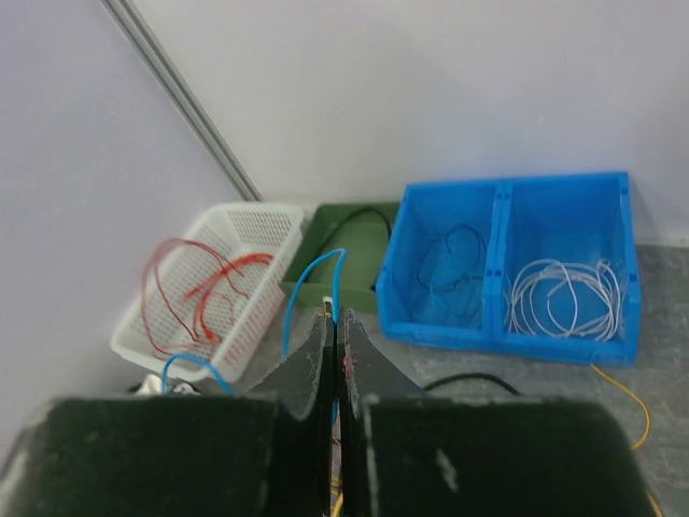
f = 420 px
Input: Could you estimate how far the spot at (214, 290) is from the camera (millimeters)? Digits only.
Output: 853
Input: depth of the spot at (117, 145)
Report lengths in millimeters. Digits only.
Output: 707
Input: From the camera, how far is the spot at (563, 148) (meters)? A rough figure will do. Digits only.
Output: 0.57
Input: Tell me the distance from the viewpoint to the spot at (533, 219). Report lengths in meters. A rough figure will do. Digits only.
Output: 0.64
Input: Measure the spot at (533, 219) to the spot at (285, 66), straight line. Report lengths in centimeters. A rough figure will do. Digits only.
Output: 45
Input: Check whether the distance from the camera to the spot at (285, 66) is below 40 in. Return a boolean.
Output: True
